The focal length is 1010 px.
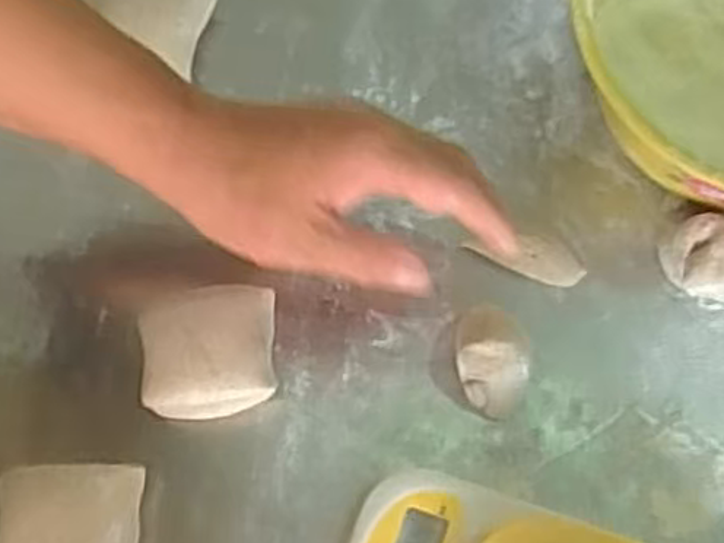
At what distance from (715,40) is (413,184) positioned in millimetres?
238

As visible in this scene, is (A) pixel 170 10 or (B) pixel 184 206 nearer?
(B) pixel 184 206

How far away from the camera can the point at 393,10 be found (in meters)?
0.583

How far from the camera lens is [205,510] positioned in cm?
50.7

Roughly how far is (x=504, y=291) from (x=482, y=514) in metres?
0.118

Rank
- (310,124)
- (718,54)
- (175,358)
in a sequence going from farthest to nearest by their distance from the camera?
1. (718,54)
2. (175,358)
3. (310,124)

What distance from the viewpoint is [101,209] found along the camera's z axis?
1.807 feet

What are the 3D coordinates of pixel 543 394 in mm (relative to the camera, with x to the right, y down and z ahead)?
(93, 63, 510)

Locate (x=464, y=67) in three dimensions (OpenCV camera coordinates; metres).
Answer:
(0.059, -0.115, 0.571)

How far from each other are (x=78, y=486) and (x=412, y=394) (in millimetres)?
165

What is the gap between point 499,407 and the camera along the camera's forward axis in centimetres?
50.7

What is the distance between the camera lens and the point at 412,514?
0.481 m

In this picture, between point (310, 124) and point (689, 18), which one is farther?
point (689, 18)

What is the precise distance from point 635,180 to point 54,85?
0.313 meters

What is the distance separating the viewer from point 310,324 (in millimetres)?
528

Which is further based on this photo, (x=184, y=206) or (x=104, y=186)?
(x=104, y=186)

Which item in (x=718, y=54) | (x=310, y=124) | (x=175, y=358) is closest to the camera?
(x=310, y=124)

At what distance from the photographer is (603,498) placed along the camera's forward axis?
0.493 metres

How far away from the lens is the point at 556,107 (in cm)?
55.8

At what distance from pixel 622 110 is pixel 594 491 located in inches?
7.35

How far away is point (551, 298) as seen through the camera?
52.6 cm

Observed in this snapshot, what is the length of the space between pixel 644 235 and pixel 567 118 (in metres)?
0.078

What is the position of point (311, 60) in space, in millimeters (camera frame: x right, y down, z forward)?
(-29, -121, 583)
